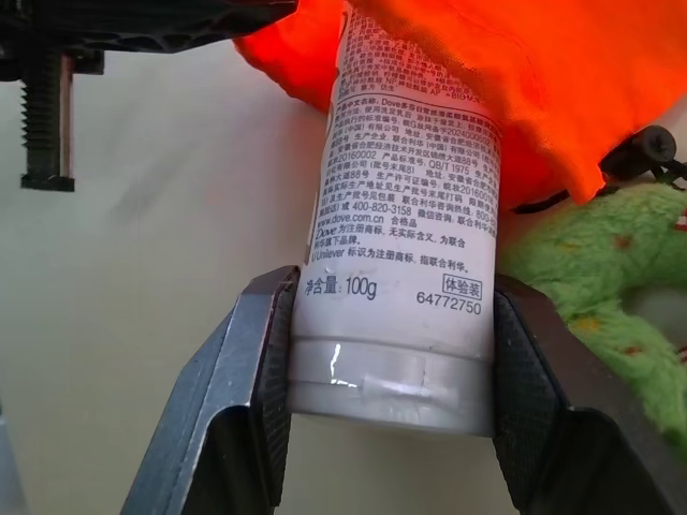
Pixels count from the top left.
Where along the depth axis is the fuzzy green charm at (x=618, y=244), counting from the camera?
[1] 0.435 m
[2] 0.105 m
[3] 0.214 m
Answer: 2
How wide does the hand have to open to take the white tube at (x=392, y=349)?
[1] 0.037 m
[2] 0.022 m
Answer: 1
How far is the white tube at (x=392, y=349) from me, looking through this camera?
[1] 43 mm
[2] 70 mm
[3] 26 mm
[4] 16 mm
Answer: 2
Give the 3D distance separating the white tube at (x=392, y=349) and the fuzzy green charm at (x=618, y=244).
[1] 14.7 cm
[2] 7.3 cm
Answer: 2
